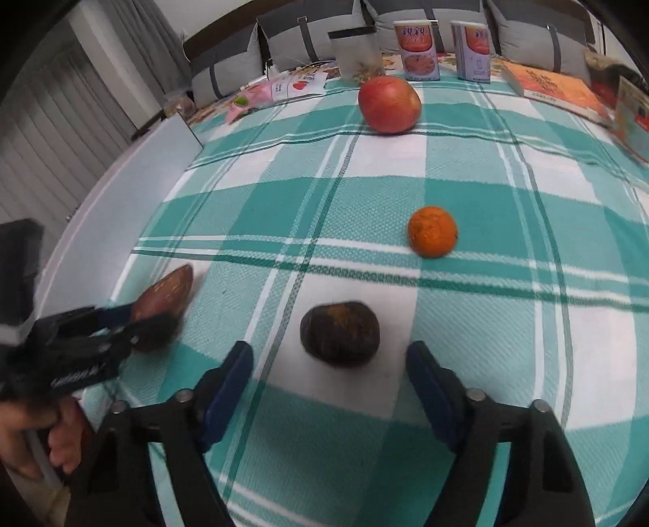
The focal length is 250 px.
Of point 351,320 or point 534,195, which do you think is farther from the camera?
point 534,195

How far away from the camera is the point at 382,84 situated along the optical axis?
0.607 ft

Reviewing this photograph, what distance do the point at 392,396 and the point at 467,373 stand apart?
0.040m

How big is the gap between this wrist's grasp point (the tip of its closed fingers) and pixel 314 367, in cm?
1.6

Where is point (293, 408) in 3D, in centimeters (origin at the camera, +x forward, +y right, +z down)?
(12.5, -1.9, 7.2)

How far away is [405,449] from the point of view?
9.8 centimetres

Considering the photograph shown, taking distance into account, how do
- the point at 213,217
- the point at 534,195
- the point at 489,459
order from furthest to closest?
1. the point at 213,217
2. the point at 534,195
3. the point at 489,459

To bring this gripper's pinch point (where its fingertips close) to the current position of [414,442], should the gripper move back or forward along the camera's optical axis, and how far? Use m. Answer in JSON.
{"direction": "back", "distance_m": 0.031}

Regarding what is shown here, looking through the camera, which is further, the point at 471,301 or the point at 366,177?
the point at 366,177

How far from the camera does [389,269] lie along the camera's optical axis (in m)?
0.152

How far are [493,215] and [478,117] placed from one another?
171 mm

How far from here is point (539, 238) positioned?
125 mm

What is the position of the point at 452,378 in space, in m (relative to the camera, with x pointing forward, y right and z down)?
(0.078, 0.046, 0.037)

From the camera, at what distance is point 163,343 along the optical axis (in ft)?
0.529

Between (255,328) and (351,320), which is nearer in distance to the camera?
(351,320)

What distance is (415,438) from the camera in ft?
0.325

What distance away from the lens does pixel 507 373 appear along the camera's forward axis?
3.87 inches

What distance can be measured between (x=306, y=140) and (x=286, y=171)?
6.5cm

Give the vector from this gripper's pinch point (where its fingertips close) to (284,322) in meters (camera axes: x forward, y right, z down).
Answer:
(0.025, -0.028, -0.009)

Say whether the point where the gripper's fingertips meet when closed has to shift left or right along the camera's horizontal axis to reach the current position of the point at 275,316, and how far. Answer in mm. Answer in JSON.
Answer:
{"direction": "left", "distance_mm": 35}

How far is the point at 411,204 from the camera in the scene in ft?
0.564

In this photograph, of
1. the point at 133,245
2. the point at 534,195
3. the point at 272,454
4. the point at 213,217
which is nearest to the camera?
the point at 272,454

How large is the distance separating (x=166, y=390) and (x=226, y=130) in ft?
1.581

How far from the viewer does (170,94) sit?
1023 mm

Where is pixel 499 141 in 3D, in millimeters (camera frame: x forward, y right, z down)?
(181, 176, -141)

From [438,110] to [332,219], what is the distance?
21.9 cm

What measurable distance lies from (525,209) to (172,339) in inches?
11.81
